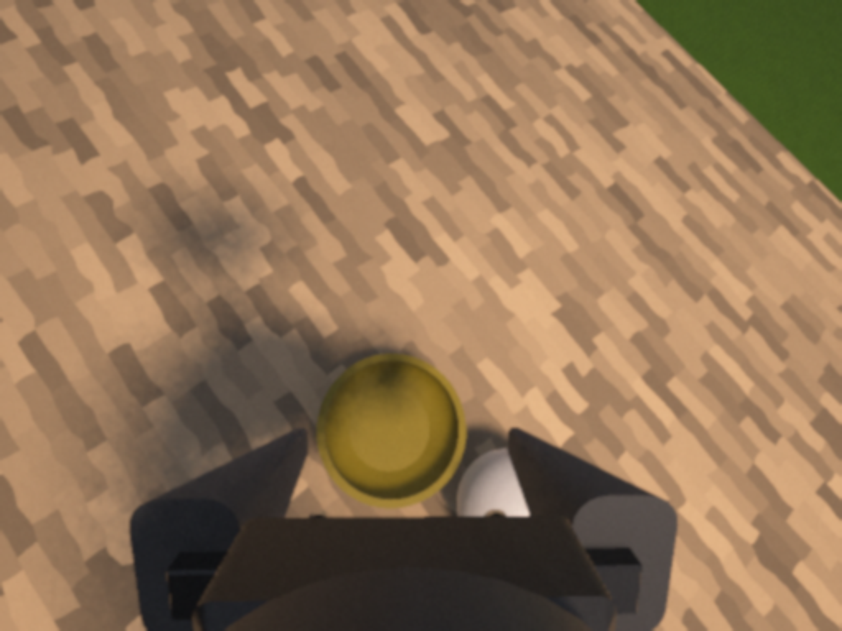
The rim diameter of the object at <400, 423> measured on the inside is 7.4cm.
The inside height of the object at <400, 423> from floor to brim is 1.8cm.
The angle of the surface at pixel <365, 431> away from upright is 90°.
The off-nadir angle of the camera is 20°.
